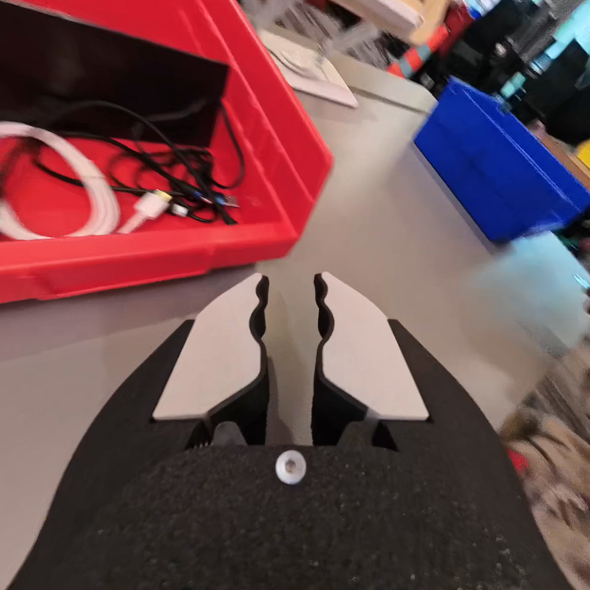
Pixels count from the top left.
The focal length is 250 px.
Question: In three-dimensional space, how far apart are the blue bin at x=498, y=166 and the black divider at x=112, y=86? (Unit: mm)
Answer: 507

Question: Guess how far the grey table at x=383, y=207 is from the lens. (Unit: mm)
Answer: 338

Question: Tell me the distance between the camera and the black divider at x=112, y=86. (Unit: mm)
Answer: 177

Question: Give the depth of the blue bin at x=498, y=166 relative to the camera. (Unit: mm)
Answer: 395

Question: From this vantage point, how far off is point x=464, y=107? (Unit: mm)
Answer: 413

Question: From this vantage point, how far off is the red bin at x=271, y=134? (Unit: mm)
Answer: 170

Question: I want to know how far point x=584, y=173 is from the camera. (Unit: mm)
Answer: 1230

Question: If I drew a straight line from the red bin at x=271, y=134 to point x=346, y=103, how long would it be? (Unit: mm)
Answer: 381

